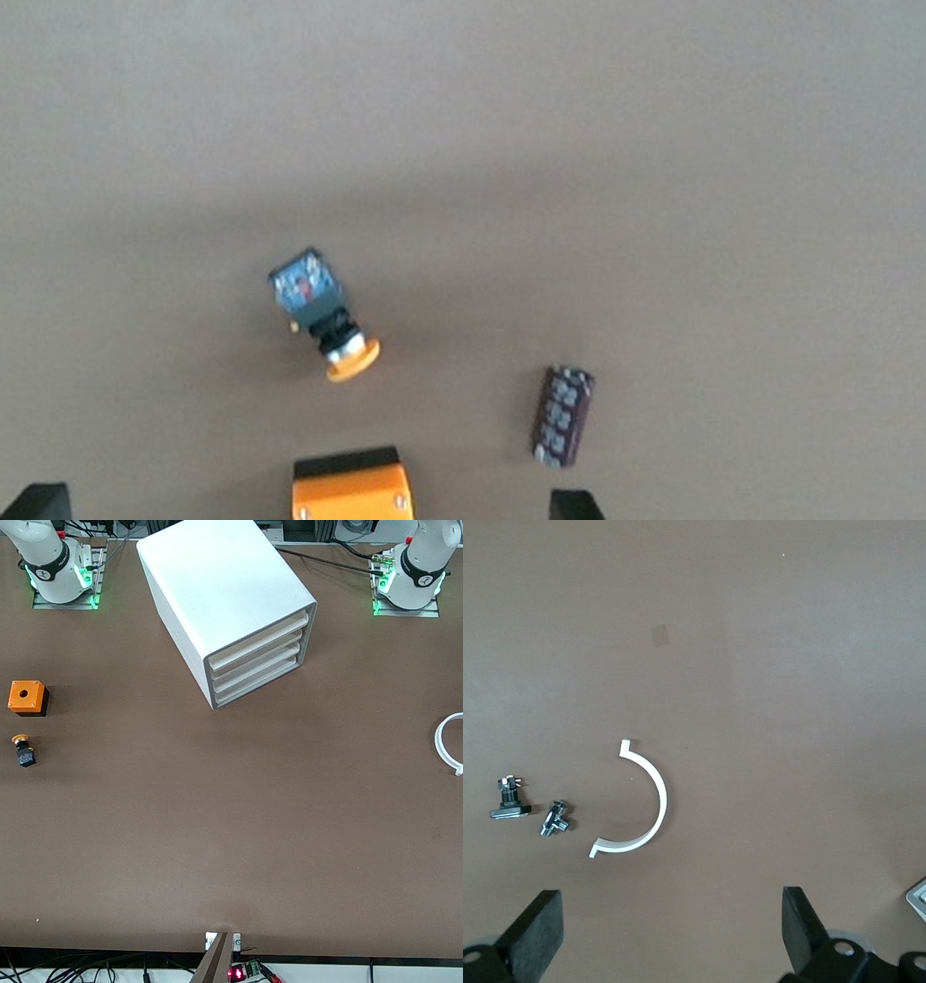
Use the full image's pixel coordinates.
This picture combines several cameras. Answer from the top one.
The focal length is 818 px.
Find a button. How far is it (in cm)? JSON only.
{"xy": [321, 313], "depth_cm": 51.5}
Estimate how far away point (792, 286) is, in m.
0.56
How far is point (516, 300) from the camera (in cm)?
54.4
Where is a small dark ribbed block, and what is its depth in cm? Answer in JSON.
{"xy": [566, 415], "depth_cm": 53.4}
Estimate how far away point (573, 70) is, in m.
0.52
